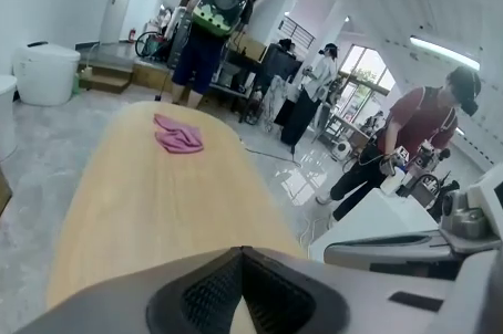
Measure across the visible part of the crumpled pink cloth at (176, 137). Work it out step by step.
Actual size ~ 15.7 cm
Endpoints: (158, 130), (202, 147)
Apparent size = sqrt((202 - 158)**2 + (147 - 130)**2) = 47 px
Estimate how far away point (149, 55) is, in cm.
227.4
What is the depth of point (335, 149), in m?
3.360
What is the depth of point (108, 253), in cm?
20.4
